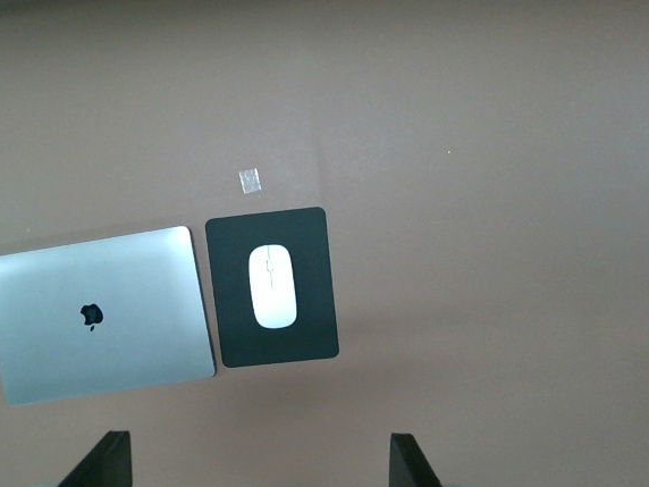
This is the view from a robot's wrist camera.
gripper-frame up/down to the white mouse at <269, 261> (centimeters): 4.5 up
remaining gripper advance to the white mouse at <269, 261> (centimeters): 43.6
